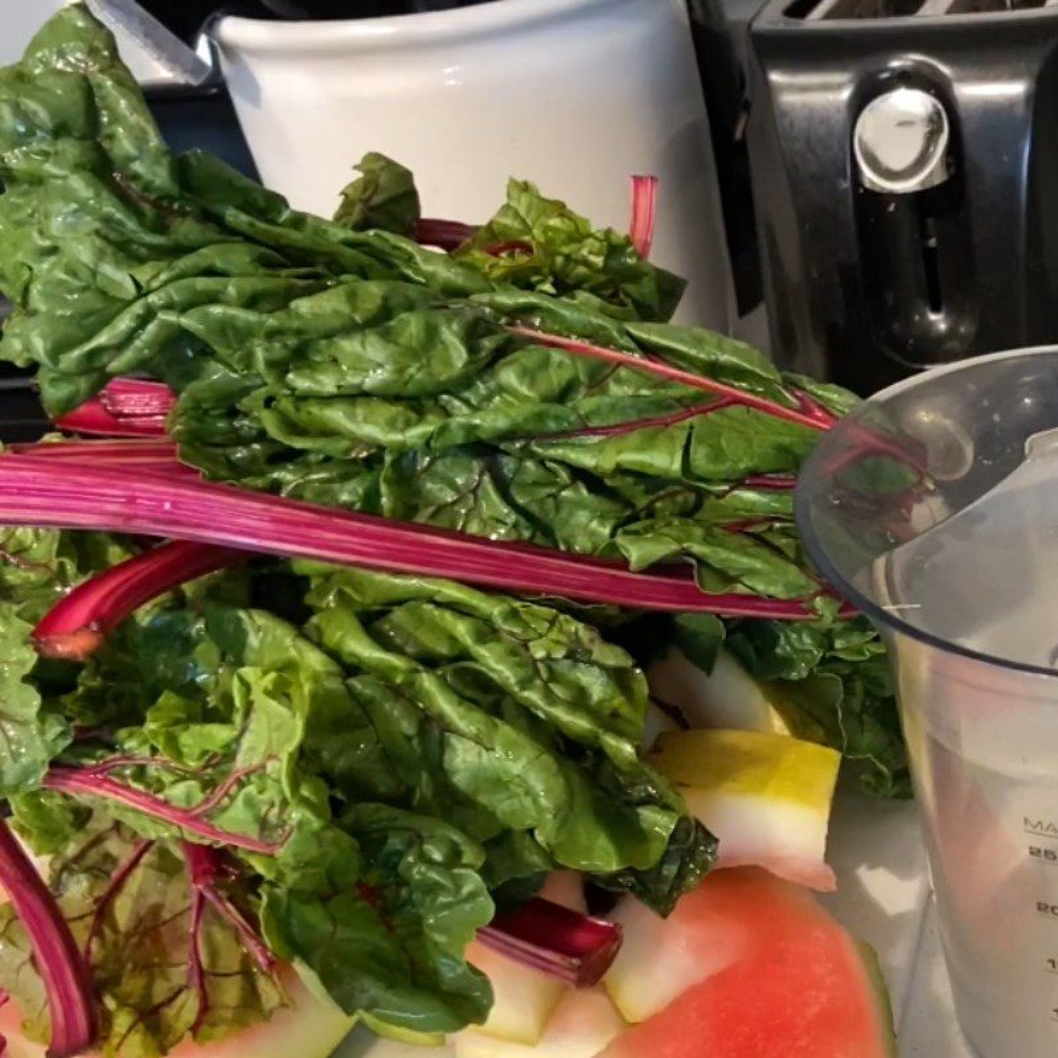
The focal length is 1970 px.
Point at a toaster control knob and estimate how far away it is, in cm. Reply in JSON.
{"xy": [902, 142], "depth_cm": 71.5}
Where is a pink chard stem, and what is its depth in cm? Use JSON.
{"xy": [692, 380], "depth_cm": 64.8}
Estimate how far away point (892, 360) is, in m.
0.765
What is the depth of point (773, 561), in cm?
62.0
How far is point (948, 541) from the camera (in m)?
0.583
